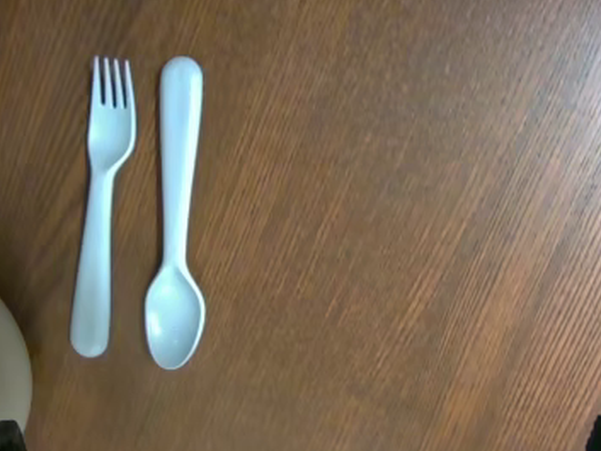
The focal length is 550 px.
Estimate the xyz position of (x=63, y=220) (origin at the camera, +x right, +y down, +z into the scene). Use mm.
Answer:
(-131, -3, 304)

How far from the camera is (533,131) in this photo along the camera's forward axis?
0.886ft

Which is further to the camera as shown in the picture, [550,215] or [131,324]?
[131,324]

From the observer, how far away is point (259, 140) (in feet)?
0.938

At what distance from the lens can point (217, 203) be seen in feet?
0.959

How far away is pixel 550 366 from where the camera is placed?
281mm

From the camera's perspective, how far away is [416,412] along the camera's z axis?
292 mm

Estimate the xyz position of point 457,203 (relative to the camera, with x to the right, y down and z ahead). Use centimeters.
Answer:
(7.8, -1.1, 27.8)

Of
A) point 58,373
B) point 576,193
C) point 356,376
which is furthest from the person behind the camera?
point 58,373

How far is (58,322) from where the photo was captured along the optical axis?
0.311 metres

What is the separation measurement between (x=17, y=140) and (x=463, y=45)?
239 millimetres

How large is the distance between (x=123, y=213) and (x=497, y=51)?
8.16 inches

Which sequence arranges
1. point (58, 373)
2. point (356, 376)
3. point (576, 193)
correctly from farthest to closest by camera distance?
point (58, 373), point (356, 376), point (576, 193)

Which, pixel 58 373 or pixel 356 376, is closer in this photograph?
pixel 356 376

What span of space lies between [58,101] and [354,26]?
0.527ft

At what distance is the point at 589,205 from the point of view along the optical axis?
0.888 ft

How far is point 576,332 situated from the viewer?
0.278 m

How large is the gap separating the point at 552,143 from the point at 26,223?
0.280 metres

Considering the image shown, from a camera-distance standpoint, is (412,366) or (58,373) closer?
(412,366)

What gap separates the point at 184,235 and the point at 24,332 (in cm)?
11.8

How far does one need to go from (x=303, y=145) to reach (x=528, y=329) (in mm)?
148

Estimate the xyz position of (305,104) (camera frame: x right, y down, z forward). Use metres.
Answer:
(0.002, -0.061, 0.281)

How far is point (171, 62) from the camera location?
0.281 meters
